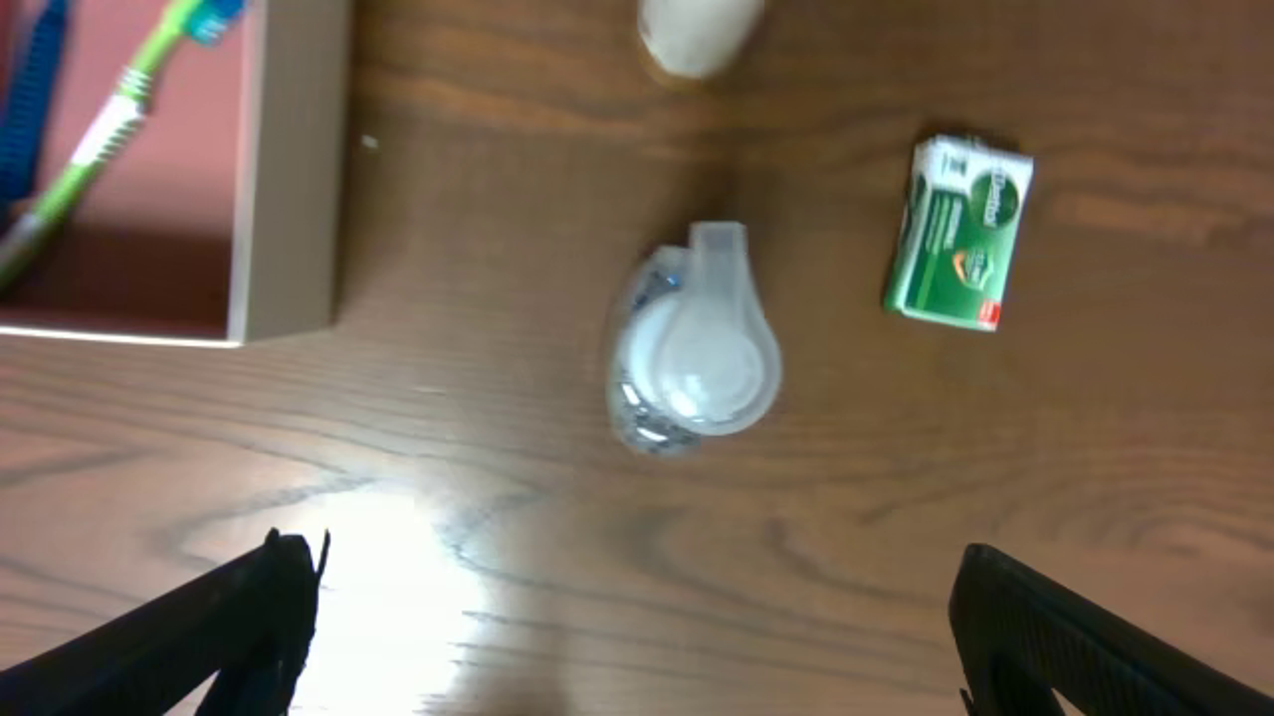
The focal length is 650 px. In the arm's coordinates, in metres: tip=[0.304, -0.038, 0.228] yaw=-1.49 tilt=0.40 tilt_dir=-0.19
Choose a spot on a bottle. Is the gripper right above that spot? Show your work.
Bottle: at (687, 36)
Going straight down, the gripper lands at: (581, 400)
Gap right in the picture ≈ 0.040 m
Gap up in the picture ≈ 0.155 m
Picture right, in the arm's axes = (cos(yaw), sin(yaw)) = (cos(-1.49), sin(-1.49)) = (0.081, -0.997)
Picture up, in the arm's axes = (-sin(yaw), cos(yaw)) = (0.997, 0.081)
Move = gap right × picture right + gap up × picture up = 0.040 × (0.081, -0.997) + 0.155 × (0.997, 0.081) = (0.158, -0.027) m
Target = tip + move = (0.304, -0.038) + (0.158, -0.027) = (0.462, -0.065) m
Distance to move = √(0.158² + (-0.027)²) = 0.160 m
Lined up (within 0.02 m)? 0.160 ≥ 0.02, so no
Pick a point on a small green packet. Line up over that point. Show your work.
Small green packet: at (970, 179)
Going straight down, the gripper lands at: (581, 400)
Gap right in the picture ≈ 0.187 m
Gap up in the picture ≈ 0.111 m
Picture right, in the arm's axes = (cos(yaw), sin(yaw)) = (cos(-1.49), sin(-1.49)) = (0.081, -0.997)
Picture up, in the arm's axes = (-sin(yaw), cos(yaw)) = (0.997, 0.081)
Move = gap right × picture right + gap up × picture up = 0.187 × (0.081, -0.997) + 0.111 × (0.997, 0.081) = (0.126, -0.177) m
Target = tip + move = (0.304, -0.038) + (0.126, -0.177) = (0.430, -0.215) m
Distance to move = √(0.126² + (-0.177)²) = 0.217 m
Lined up before moving (within 0.02 m)? 0.217 ≥ 0.02, so no
